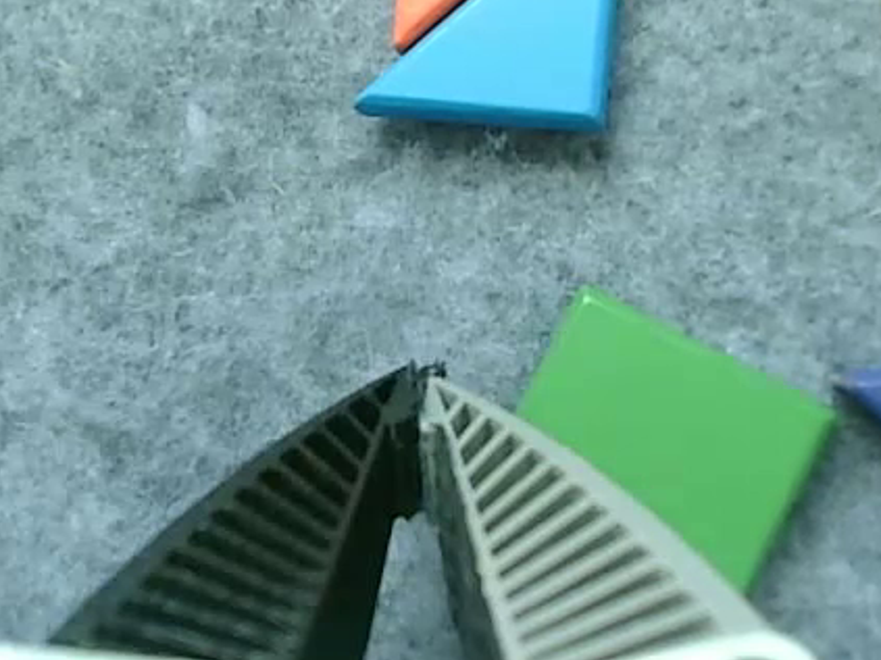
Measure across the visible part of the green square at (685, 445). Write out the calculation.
Actual size ~ 3.5 cm
Edges: (537, 368), (790, 501)
Size in the image = sqrt((790 - 537)**2 + (501 - 368)**2) = 286 px
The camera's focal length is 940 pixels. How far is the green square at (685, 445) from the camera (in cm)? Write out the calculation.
Depth = focal length * actual size / size in the image = 940 * 3.5 / 286 = 11.5 cm
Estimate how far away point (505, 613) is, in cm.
8.4
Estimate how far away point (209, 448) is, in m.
0.139
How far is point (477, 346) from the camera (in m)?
0.133
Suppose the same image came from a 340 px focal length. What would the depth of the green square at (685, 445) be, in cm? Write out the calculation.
Depth = focal length * actual size / size in the image = 340 * 3.5 / 286 = 4.2 cm
